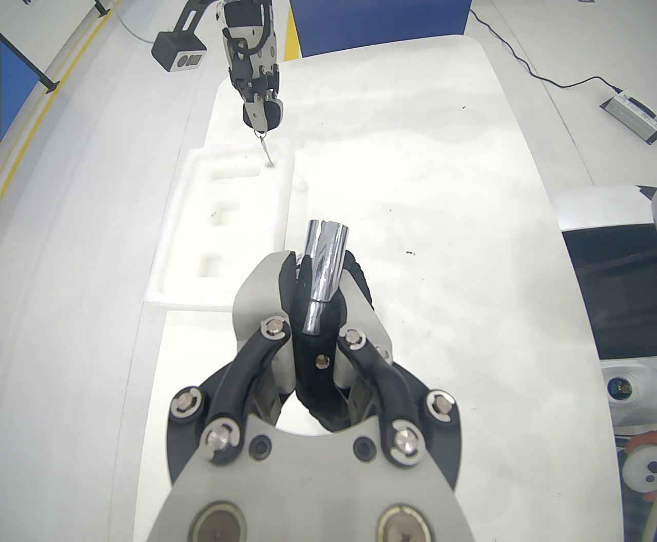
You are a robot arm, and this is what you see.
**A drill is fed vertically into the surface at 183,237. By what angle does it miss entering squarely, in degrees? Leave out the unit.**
5

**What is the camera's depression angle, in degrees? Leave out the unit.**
68

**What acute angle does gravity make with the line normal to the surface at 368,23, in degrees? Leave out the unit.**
86

